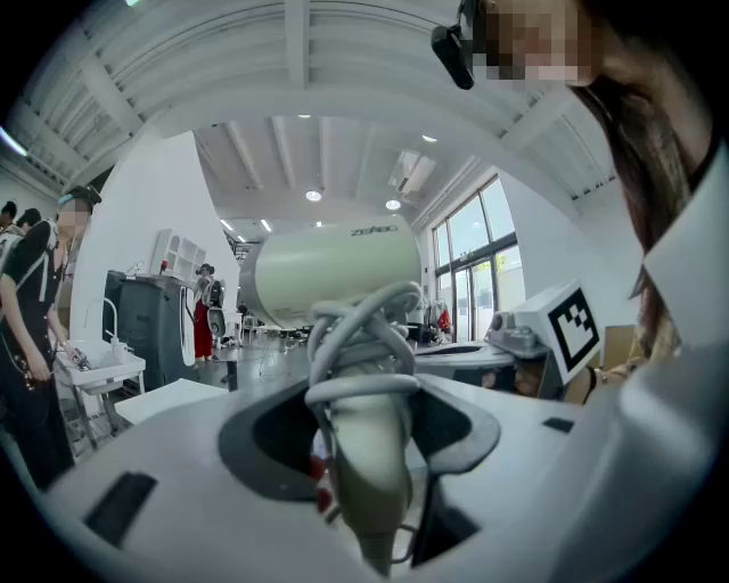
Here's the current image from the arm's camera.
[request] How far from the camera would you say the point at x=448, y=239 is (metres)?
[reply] ~5.18 meters.
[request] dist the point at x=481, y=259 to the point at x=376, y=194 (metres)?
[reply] ~4.53 meters.
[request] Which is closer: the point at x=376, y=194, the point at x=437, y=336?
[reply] The point at x=437, y=336.
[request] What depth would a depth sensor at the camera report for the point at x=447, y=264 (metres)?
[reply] ~5.23 meters.
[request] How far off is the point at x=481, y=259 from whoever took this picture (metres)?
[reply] ~3.80 meters.
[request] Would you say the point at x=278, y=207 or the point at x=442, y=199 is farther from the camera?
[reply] The point at x=278, y=207.
